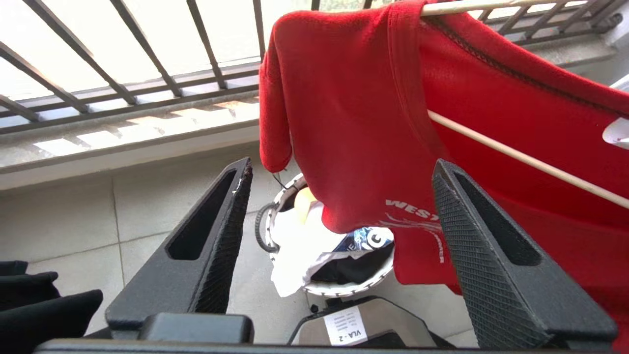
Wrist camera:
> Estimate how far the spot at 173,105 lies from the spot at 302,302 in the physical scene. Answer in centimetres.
79.9 cm.
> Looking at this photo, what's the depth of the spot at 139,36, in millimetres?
687 mm.
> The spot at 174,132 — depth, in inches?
37.8 in.
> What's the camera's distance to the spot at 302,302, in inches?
46.5 in.
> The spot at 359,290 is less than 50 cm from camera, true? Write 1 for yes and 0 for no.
0
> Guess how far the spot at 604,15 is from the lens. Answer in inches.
44.3 in.
